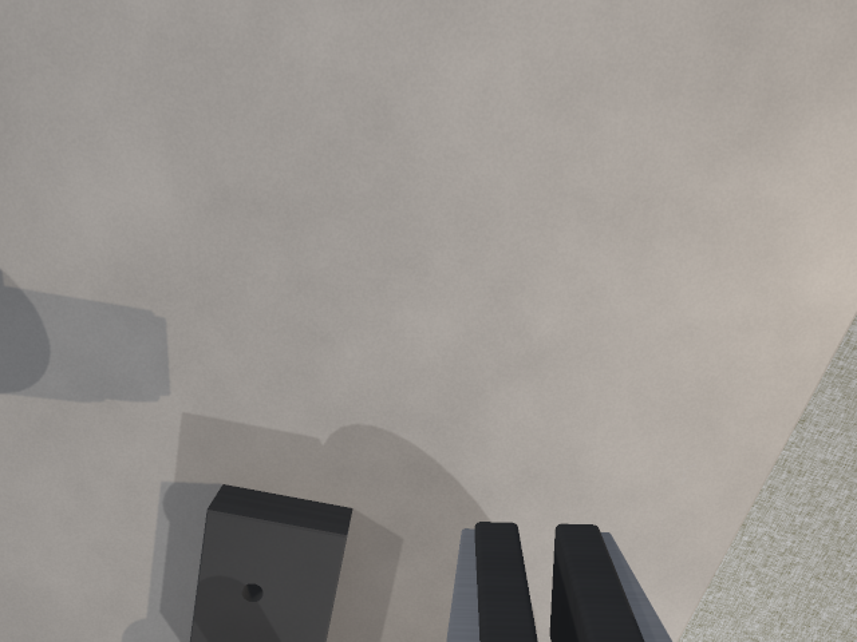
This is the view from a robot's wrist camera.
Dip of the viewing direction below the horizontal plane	75°
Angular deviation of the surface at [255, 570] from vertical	90°
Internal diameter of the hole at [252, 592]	0.006 metres
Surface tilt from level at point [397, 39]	0°
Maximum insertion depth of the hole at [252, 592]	0.006 metres
